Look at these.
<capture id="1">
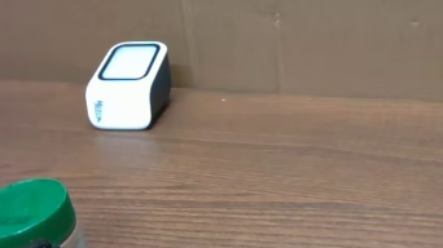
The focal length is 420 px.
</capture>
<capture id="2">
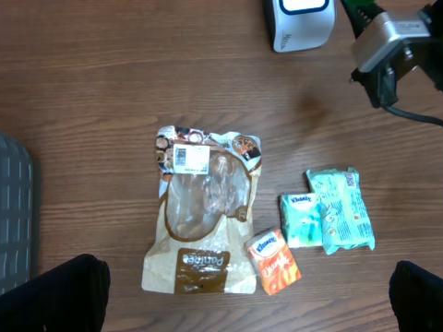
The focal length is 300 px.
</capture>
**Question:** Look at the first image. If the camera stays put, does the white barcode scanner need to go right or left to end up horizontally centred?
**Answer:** right

